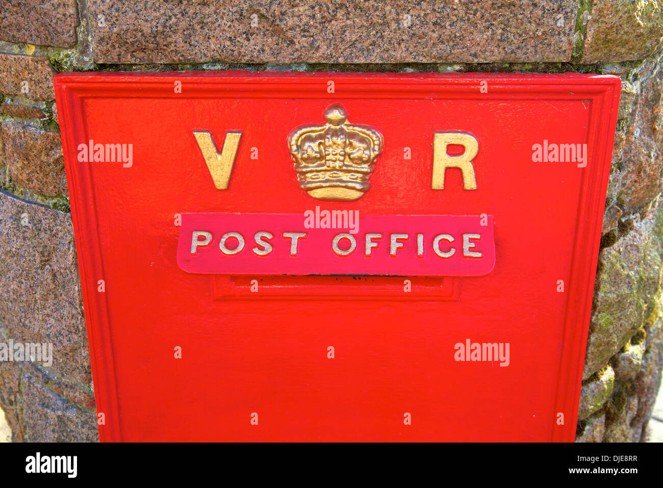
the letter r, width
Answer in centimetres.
About 2.8 centimeters, judging by the image.

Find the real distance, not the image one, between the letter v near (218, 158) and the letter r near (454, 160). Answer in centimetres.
~16.2 centimeters

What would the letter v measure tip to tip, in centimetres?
It's 4.2 centimeters long.

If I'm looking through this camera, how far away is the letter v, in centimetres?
The camera is 42.7 centimeters from the letter v.

